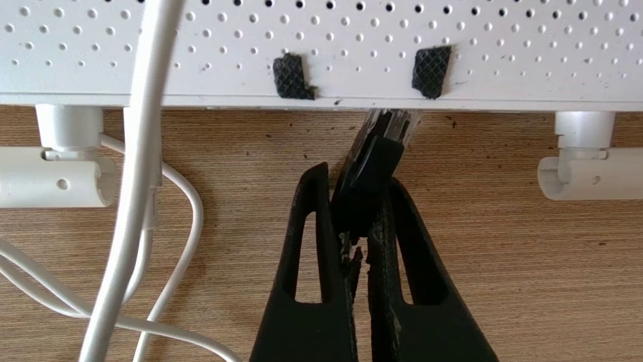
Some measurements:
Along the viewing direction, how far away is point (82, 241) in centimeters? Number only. 12.4
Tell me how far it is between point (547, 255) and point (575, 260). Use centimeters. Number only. 1.2
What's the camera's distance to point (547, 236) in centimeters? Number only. 14.7
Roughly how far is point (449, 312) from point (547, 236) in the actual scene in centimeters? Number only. 8.7
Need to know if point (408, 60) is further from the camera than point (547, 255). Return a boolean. false
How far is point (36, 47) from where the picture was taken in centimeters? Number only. 8.4
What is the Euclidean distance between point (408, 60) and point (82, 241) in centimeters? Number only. 10.6
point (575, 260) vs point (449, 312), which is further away point (575, 260)
